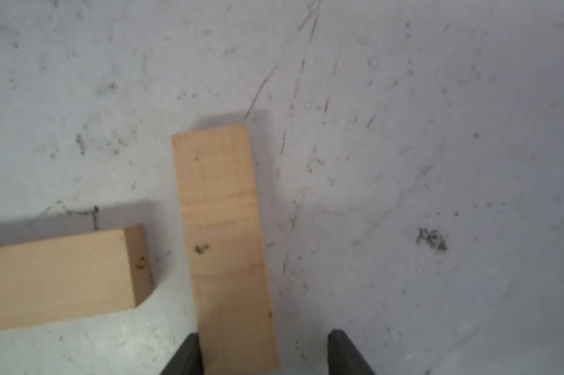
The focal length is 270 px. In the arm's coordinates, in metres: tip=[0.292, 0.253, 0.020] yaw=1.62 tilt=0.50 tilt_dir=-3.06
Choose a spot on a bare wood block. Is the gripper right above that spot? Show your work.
Bare wood block: at (213, 154)
Going straight down, the gripper lands at: (262, 345)
Gap right in the image ≈ -0.015 m
Gap up in the image ≈ 0.063 m
Image right, in the arm's axes = (cos(yaw), sin(yaw)) = (cos(1.62), sin(1.62)) = (-0.049, 0.999)
Image up, in the arm's axes = (-sin(yaw), cos(yaw)) = (-0.999, -0.049)
Move = gap right × image right + gap up × image up = -0.015 × (-0.049, 0.999) + 0.063 × (-0.999, -0.049) = (-0.062, -0.018) m
New position = tip + move = (0.292, 0.253) + (-0.062, -0.018) = (0.230, 0.235) m
Distance to move = √((-0.062)² + (-0.018)²) = 0.065 m
Lined up (within 0.02 m)? 0.065 ≥ 0.02, so no
